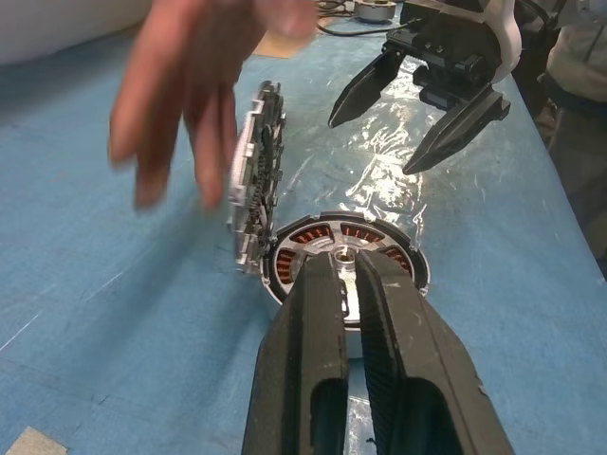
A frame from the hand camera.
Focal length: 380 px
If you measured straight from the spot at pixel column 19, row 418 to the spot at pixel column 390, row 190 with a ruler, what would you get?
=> 286mm
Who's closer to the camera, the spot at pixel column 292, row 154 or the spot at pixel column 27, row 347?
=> The spot at pixel column 27, row 347
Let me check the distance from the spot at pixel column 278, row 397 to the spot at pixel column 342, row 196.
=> 262mm
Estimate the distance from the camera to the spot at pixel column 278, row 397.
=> 60mm
